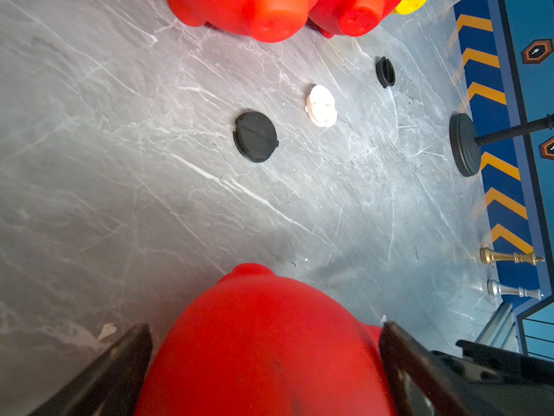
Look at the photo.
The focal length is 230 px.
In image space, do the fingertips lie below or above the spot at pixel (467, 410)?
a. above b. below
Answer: a.
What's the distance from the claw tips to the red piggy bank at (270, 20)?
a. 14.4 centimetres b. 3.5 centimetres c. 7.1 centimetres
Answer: a.
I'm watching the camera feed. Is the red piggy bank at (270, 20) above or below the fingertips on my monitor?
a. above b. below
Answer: a.
